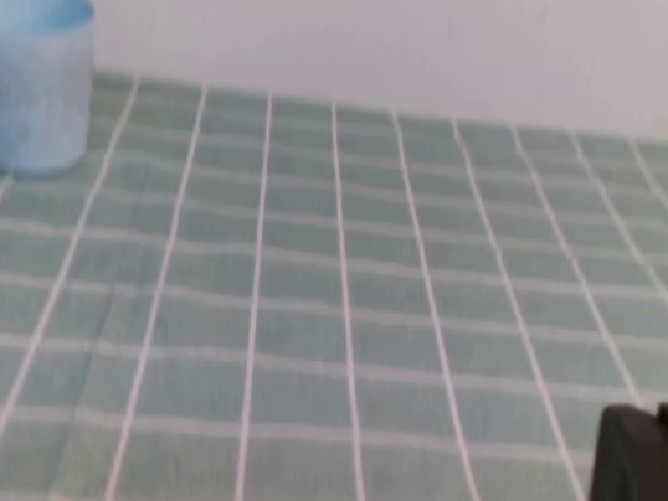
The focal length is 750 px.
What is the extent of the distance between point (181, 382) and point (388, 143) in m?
0.256

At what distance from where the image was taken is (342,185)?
46.4 cm

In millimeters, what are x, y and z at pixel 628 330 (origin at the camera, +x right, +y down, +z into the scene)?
(156, 43, 398)

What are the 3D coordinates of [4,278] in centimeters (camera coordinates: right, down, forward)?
(-15.2, 1.3, 35.2)

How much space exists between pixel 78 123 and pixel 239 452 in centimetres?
23.4

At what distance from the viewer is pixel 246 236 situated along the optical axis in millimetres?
408

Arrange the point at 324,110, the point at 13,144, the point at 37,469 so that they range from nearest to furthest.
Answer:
1. the point at 37,469
2. the point at 13,144
3. the point at 324,110

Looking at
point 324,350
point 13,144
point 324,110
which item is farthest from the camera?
point 324,110

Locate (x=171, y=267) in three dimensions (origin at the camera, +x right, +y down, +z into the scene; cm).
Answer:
(-8.1, 0.8, 37.8)

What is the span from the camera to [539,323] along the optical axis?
0.391m

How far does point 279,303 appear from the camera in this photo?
37.0cm

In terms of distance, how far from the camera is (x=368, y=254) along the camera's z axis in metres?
0.413

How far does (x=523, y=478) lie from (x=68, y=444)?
18.1 centimetres

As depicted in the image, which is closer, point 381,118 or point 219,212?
point 219,212

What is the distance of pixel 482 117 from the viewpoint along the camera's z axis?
0.551m

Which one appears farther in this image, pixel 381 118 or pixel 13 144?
pixel 381 118

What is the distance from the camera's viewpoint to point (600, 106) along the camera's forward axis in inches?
21.70

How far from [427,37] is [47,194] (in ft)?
0.875

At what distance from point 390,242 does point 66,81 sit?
198mm

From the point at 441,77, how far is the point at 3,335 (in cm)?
33.9

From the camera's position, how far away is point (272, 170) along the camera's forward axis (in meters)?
0.465

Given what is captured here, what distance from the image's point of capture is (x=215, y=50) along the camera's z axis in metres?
0.510
